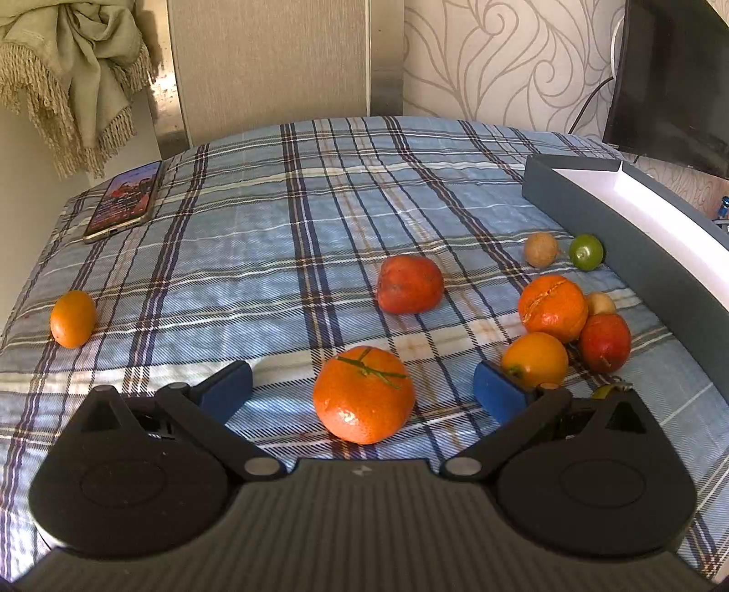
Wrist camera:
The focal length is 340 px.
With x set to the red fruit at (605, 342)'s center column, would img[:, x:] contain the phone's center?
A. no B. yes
A
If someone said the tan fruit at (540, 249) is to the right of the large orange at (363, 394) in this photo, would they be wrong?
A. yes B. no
B
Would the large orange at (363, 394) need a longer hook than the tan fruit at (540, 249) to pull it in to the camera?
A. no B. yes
A
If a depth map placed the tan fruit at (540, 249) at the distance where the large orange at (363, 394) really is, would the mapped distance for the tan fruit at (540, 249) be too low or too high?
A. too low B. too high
A
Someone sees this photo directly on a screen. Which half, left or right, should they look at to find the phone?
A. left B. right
A
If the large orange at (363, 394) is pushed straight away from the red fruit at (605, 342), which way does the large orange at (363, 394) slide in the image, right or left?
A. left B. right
A
